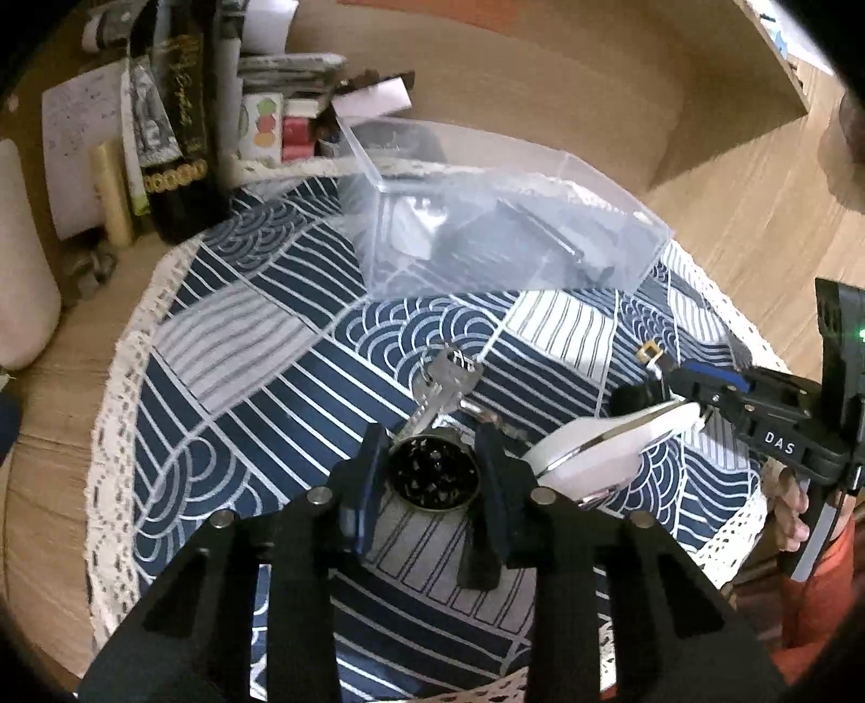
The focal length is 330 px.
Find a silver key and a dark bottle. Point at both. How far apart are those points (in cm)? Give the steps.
Silver key: at (454, 374), depth ≈ 16.1 cm
Dark bottle: at (184, 203), depth ≈ 17.8 cm
Gap in the image plane ≈ 22.8 cm
Depth gap = 17.8 - 16.1 = 1.7 cm
Straight-line distance = √(gap in the image plane² + depth gap²) = √(22.8² + 1.7²) = 22.9 cm
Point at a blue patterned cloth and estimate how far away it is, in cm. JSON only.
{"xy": [271, 367], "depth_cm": 14.3}
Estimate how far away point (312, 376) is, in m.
0.15
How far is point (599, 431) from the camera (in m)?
0.11
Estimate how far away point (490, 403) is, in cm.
16.0
